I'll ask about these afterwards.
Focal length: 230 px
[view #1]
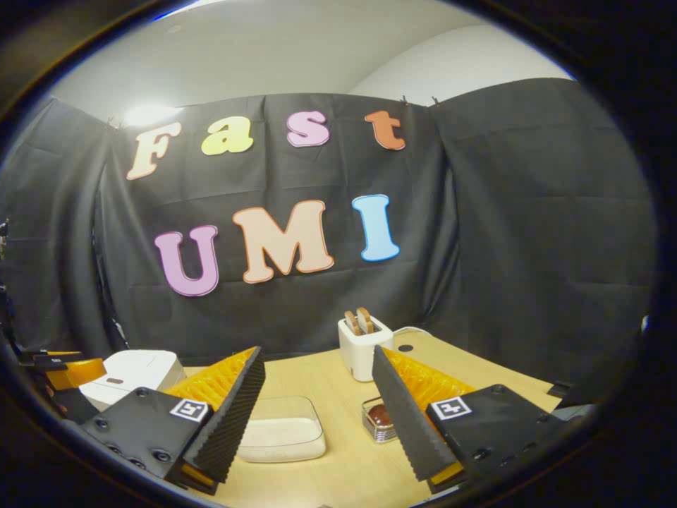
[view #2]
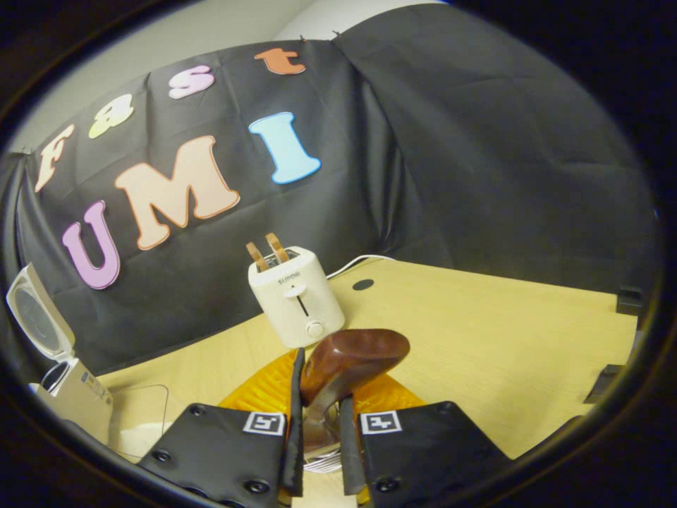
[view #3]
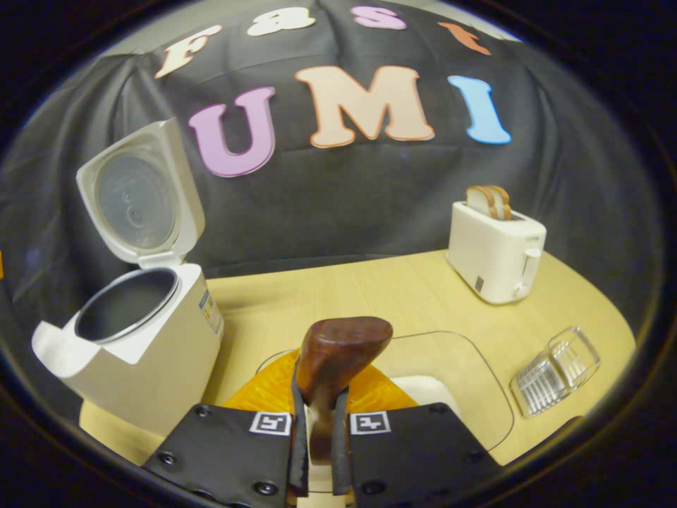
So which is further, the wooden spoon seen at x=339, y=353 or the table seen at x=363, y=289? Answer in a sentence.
The table is the farther one.
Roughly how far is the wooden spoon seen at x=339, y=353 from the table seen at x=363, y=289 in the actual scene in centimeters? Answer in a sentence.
I get 39.1 centimetres.
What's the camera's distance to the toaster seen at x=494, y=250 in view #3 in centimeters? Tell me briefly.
Estimated at 31.5 centimetres.
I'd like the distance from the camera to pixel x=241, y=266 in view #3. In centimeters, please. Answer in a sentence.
I'd estimate 65.9 centimetres.
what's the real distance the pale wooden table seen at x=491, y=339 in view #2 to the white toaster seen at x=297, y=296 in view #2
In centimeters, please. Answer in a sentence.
That's roughly 28.4 centimetres.
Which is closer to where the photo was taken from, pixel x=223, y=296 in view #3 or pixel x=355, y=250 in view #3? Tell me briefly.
Pixel x=223, y=296 in view #3, I think.
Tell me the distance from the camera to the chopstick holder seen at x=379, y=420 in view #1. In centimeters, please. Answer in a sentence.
The camera is 30.8 centimetres from the chopstick holder seen at x=379, y=420 in view #1.
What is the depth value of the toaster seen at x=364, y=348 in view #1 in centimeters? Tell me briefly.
Roughly 51.8 centimetres from the viewpoint.
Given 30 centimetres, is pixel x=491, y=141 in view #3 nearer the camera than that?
no
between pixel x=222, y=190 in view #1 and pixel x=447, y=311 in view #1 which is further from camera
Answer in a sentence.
Pixel x=447, y=311 in view #1 is farther.
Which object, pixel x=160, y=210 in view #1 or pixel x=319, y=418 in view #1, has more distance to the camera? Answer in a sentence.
It would be pixel x=160, y=210 in view #1.
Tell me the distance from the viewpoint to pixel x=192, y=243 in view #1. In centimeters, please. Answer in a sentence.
Pixel x=192, y=243 in view #1 sits about 69.8 centimetres away.
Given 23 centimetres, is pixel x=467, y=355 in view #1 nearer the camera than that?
no
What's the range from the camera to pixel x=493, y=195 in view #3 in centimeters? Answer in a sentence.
It's 35.9 centimetres away.
